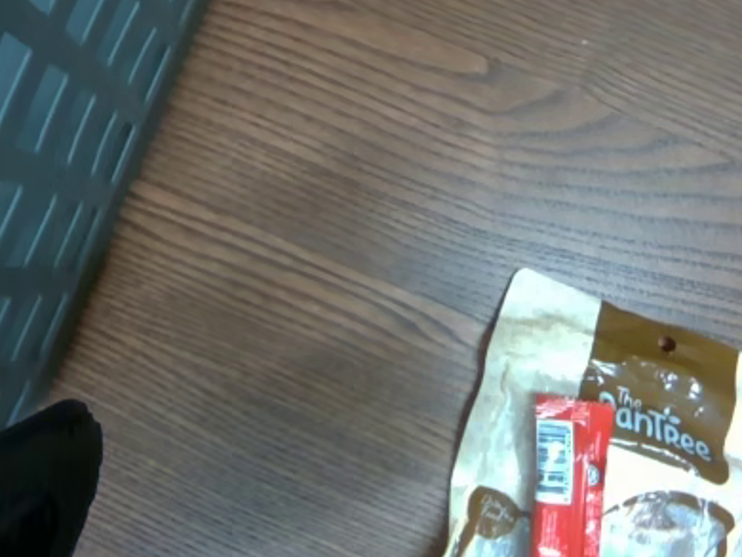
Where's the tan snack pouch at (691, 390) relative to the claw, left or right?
right

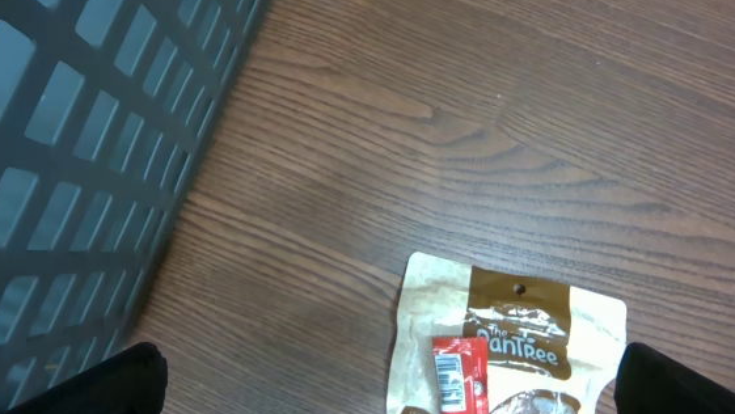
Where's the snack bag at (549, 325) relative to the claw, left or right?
right

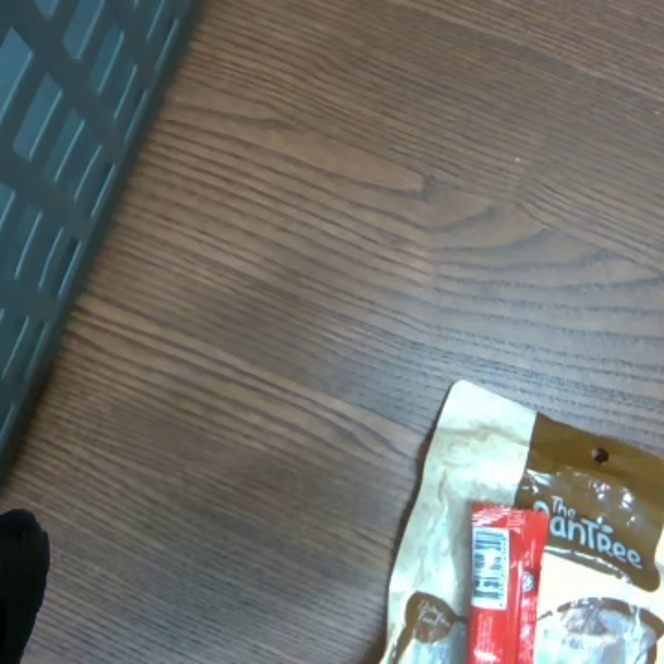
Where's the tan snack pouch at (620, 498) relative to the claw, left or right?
right

